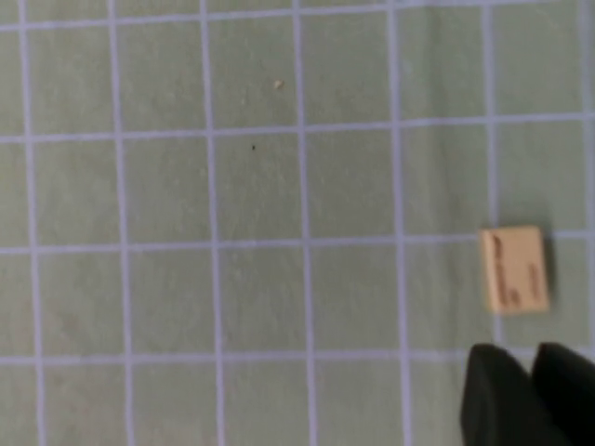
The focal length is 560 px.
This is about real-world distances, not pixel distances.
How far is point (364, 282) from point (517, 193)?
0.262 feet

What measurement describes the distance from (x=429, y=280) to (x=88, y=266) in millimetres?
164

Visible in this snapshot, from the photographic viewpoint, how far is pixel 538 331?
0.263 meters

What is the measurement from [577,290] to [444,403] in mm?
81

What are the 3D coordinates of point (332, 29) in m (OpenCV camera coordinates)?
(0.020, -0.091, 0.256)

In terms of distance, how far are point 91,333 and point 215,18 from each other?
16.3cm

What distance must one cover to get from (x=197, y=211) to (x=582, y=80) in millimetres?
186

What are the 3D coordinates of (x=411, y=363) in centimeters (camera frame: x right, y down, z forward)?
(5.7, 6.3, 26.3)

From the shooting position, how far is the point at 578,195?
0.257 metres

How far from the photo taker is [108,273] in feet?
0.903

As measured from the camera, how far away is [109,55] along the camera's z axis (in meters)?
0.268

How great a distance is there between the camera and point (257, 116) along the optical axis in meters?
0.260

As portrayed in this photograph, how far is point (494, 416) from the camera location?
86 millimetres

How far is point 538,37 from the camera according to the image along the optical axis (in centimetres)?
25.2

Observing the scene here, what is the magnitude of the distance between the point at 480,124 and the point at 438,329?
0.095 metres

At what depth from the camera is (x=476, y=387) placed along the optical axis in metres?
0.104

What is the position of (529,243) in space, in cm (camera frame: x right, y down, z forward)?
(11.0, 0.7, 25.9)

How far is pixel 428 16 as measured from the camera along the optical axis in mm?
255
